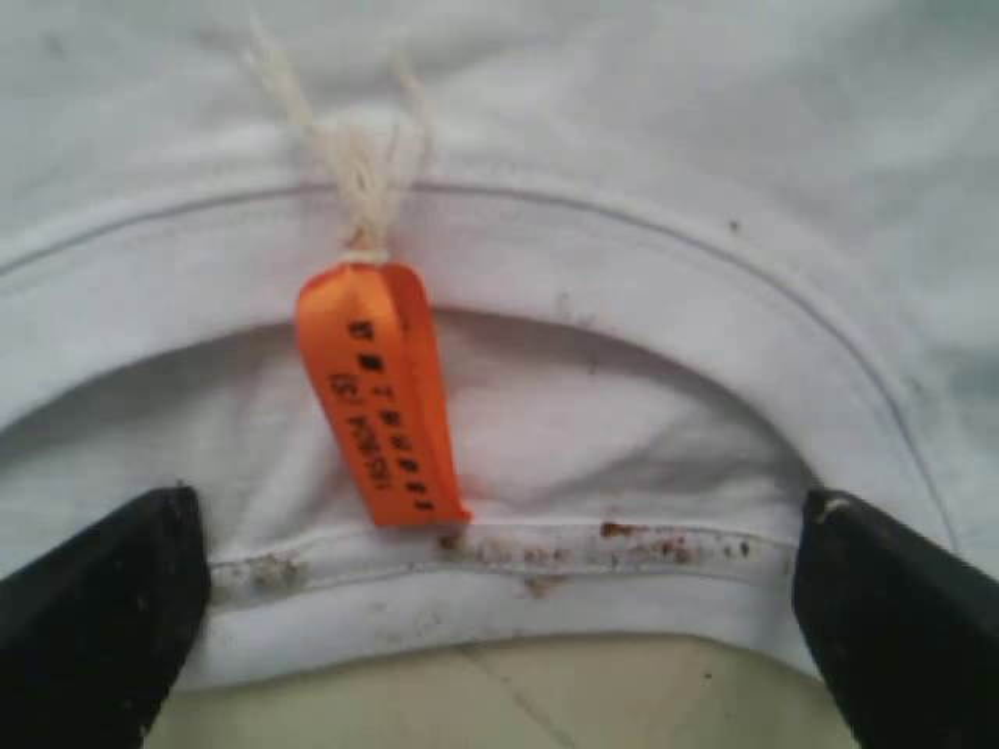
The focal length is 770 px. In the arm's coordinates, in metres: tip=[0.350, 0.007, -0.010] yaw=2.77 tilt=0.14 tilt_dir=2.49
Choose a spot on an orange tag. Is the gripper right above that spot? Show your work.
Orange tag: at (383, 392)
Going straight down, the gripper lands at: (496, 497)
Gap right in the image ≈ -0.018 m
Gap up in the image ≈ 0.030 m
Image right, in the arm's axes = (cos(yaw), sin(yaw)) = (cos(2.77), sin(2.77)) = (-0.932, 0.363)
Image up, in the arm's axes = (-sin(yaw), cos(yaw)) = (-0.363, -0.932)
Move = gap right × image right + gap up × image up = -0.018 × (-0.932, 0.363) + 0.030 × (-0.363, -0.932) = (0.006, -0.034) m
Goal = tip + move = (0.350, 0.007) + (0.006, -0.034) = (0.356, -0.027) m
Length of the move = √(0.006² + (-0.034)²) = 0.035 m
Lined up (within 0.02 m)? 0.035 ≥ 0.02, so no
